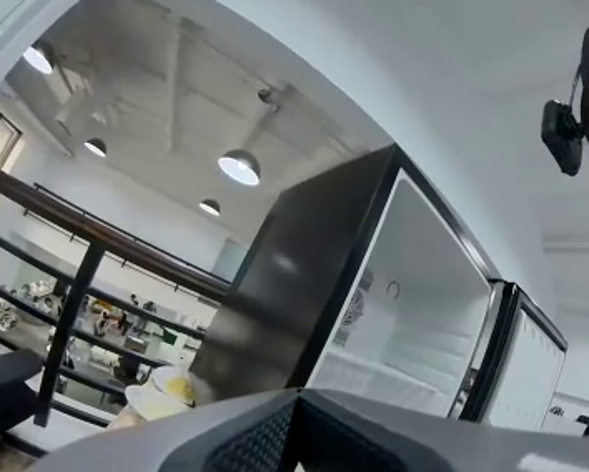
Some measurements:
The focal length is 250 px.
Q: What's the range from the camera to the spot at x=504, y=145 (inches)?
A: I'd estimate 85.5 in.
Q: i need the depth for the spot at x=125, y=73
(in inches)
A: Roughly 121.3 in.
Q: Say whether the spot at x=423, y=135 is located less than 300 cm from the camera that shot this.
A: Yes
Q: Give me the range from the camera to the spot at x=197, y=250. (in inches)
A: Close to 201.0 in.
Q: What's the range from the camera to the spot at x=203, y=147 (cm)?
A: Its depth is about 426.9 cm.
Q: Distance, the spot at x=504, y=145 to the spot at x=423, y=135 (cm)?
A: Close to 157.1 cm.
